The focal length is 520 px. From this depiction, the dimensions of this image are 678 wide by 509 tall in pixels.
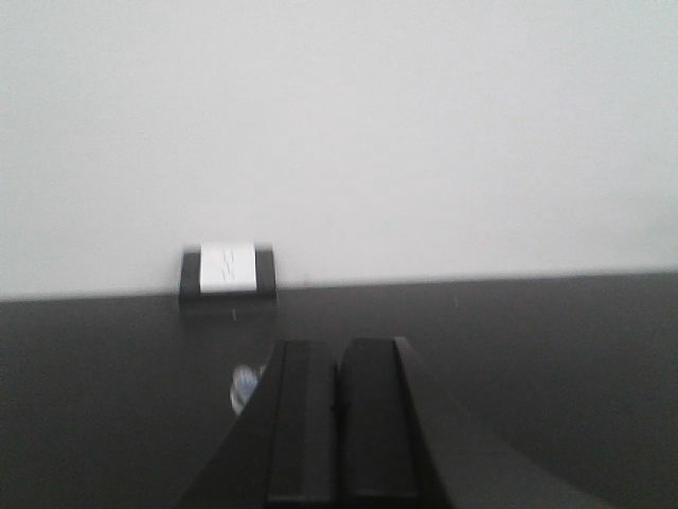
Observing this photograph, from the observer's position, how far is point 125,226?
0.844m

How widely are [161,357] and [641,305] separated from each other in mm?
707

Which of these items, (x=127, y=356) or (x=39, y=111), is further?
(x=39, y=111)

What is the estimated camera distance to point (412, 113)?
88.1 cm

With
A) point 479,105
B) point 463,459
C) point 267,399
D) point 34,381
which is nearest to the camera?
point 463,459

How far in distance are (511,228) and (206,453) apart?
0.696 metres

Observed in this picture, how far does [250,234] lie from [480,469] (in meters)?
0.830

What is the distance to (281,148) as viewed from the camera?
85.8cm

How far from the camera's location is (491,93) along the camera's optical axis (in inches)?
35.23

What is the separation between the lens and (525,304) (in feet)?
2.671

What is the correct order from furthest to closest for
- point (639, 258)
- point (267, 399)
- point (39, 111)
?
point (639, 258) → point (39, 111) → point (267, 399)

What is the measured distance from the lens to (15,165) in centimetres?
79.7

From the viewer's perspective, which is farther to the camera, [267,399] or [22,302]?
[22,302]

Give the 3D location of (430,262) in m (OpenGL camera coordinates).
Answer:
(0.164, -0.046, -0.947)

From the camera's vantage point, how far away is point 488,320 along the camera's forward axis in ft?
2.456

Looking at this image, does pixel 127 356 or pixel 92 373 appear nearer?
pixel 92 373

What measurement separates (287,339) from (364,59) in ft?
1.527

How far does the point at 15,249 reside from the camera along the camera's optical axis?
2.704 ft

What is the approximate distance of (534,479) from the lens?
0.226 ft

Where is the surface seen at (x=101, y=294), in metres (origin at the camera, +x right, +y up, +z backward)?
(-0.388, -0.093, -0.854)

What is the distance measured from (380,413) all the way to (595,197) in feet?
3.287

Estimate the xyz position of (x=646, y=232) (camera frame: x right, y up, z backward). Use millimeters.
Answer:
(585, 8, -1009)

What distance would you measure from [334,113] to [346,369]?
78.9cm
